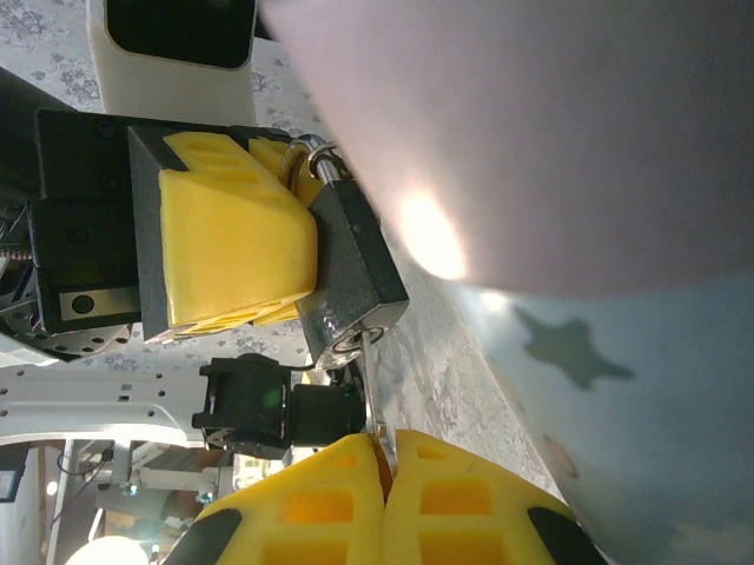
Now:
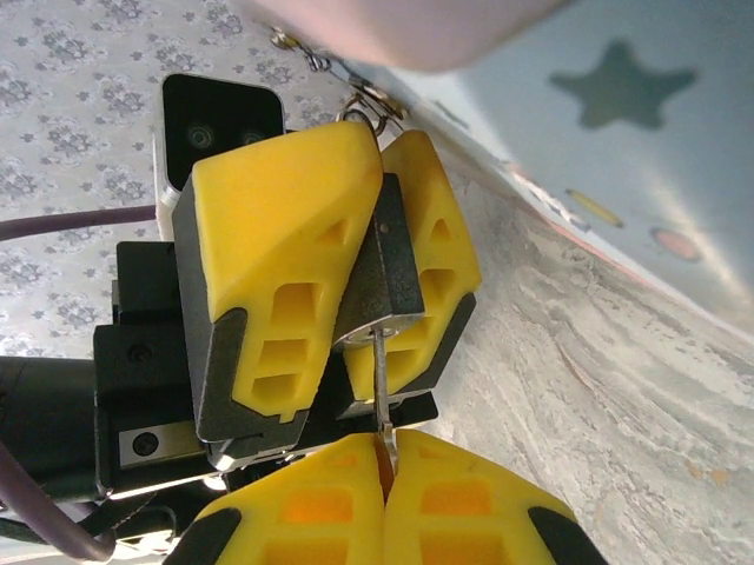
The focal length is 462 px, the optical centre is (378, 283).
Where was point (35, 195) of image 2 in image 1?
[44, 38]
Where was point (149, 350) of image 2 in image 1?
moved
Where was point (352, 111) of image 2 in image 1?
moved
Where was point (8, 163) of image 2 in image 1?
out of view
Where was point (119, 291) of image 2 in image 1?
moved
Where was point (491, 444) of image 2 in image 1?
[484, 388]
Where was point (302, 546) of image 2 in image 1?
on the gripper
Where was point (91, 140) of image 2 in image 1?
out of view
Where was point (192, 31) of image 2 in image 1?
out of view
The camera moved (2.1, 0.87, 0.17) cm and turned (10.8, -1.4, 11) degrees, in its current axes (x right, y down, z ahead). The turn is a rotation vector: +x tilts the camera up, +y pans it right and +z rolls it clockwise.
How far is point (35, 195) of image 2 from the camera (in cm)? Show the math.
Match in image 1: (44, 38)
Lens distortion: small
With the camera's turn undone = (44, 38) rotated by (-10.8, 1.4, -11) degrees = (52, 203)
Disparity in x = 52 − 35 = 17 px
Pixels from centre = 52 − 378 = -326 px
Depth = (focal length × move right − pixels from centre × move ahead) ÷ disparity = (462 × 2.1 − (-326) × 0.17) ÷ 17 = (970.2 − (-55.42)) ÷ 17 = 1025.62 ÷ 17 = 60.3 cm
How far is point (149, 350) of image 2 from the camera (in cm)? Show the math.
Match in image 1: it moved, so can't triangulate
Depth ≈ 12.6 cm
